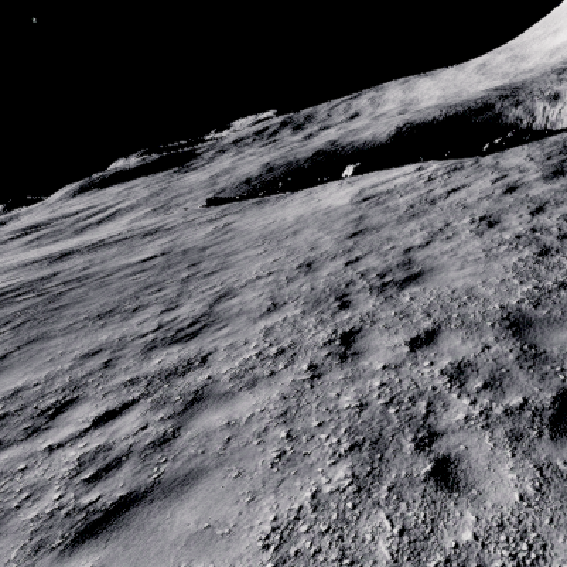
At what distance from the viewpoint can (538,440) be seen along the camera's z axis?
4.00 m

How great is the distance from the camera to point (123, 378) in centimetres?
708

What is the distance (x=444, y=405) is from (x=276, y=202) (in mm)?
17932

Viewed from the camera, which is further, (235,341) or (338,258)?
(338,258)

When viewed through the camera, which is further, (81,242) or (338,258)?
(81,242)

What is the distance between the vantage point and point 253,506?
3989mm

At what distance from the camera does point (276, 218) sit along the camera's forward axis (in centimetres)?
1759

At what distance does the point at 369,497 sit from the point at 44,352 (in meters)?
7.37

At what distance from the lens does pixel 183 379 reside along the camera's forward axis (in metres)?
6.54

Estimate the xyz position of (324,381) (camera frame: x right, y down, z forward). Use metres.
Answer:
(0.47, 1.12, 5.61)

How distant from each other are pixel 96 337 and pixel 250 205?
49.8 ft

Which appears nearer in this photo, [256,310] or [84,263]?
[256,310]

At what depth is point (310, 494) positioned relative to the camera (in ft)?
13.1

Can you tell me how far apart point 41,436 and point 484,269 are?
7081mm

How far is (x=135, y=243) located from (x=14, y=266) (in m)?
7.40

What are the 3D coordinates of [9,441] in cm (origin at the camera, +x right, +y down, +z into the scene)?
(-351, 198, 596)

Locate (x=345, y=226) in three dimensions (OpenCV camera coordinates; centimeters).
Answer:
(179, -171, 1318)

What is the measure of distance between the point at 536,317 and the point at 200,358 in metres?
4.69

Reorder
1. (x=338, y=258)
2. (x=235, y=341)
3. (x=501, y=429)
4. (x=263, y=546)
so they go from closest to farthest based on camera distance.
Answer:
1. (x=263, y=546)
2. (x=501, y=429)
3. (x=235, y=341)
4. (x=338, y=258)

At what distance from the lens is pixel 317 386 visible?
5.52m

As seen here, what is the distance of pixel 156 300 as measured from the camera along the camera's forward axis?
10865 millimetres

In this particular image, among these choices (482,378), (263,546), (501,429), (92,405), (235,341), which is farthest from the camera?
(235,341)

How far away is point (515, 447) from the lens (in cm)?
398
